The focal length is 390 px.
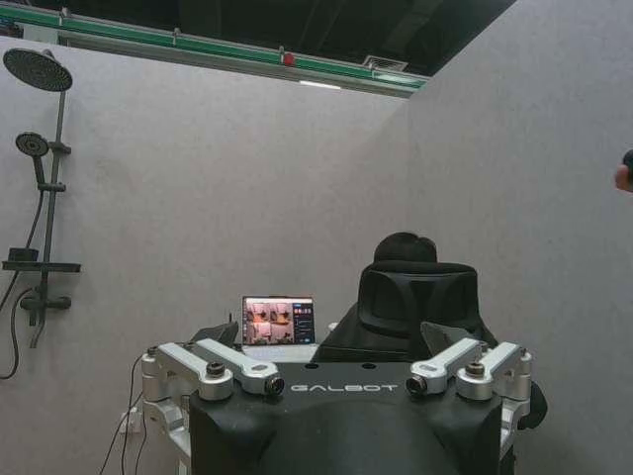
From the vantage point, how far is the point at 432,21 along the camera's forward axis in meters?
4.753

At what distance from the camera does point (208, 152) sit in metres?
2.008

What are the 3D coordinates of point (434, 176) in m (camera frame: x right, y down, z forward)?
(0.636, -0.327, 2.004)

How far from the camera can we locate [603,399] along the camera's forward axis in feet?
3.593

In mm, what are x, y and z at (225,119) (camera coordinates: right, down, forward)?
(-461, -638, 2045)

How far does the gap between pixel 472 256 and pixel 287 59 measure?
300.1cm

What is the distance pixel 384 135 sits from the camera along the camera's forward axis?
227.4cm

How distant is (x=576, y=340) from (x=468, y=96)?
1135mm

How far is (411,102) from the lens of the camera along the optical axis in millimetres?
2256

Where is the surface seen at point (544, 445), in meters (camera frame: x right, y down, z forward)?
(0.772, 0.686, 1.272)

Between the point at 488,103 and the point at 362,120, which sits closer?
the point at 488,103

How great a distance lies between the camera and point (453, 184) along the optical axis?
1.847 meters

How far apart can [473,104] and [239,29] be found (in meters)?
3.938

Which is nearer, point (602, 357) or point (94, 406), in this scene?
point (602, 357)

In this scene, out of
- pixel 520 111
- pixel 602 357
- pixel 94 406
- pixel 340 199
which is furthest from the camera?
pixel 340 199

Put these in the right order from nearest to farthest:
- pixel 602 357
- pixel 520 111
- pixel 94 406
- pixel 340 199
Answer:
pixel 602 357 → pixel 520 111 → pixel 94 406 → pixel 340 199

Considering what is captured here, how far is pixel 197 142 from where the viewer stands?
1998mm

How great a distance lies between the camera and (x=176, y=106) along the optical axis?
6.520ft

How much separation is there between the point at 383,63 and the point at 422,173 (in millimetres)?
2813

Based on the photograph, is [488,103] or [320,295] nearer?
[488,103]

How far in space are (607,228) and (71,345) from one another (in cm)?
214.3

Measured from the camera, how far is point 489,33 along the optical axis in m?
1.606

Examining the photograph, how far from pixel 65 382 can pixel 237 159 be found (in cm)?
133.6
